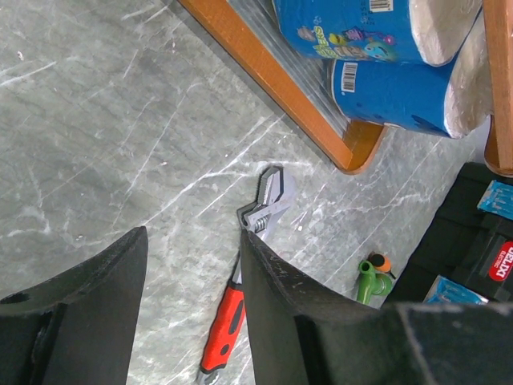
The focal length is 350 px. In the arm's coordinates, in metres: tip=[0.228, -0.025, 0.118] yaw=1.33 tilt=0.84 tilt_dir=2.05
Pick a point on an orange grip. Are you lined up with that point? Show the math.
Orange grip: pixel (226, 326)
Going straight down, the gripper lands at: (91, 173)
Error right in the image ~ 0.118 m
Error up in the image ~ -0.188 m
Image right, in the arm's axes = (cos(yaw), sin(yaw)) = (cos(1.33), sin(1.33)) = (0.238, 0.971)
Image up, in the arm's axes = (-sin(yaw), cos(yaw)) = (-0.971, 0.238)
Move = error right * image right + error up * image up = 0.118 * (0.238, 0.971) + (-0.188) * (-0.971, 0.238) = (0.211, 0.070) m
Goal = tip + move = (0.228, -0.025) + (0.211, 0.070) = (0.439, 0.045) m
Distance to move = sqrt(0.211**2 + 0.070**2) = 0.222 m
Lined up (within 0.02 m)? 0.222 >= 0.02, so no
